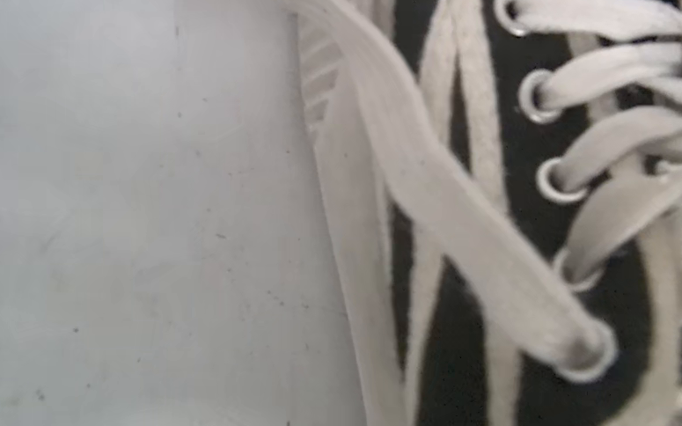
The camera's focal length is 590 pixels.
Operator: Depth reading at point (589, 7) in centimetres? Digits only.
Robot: 10.4
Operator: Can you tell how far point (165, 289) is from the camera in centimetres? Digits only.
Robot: 12.2
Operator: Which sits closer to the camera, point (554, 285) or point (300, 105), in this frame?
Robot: point (554, 285)
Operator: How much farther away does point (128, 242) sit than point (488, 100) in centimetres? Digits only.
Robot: 2.1
